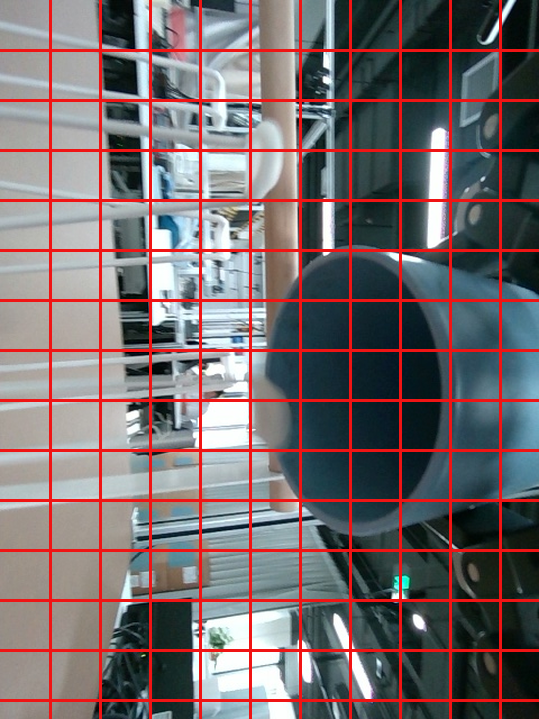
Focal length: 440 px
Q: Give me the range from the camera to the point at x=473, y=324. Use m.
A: 0.098 m.
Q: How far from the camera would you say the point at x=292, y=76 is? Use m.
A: 0.168 m.
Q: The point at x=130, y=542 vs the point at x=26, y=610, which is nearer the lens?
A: The point at x=26, y=610.
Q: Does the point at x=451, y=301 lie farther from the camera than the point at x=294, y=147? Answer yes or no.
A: No.
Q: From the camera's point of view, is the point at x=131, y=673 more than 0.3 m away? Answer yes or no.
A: Yes.
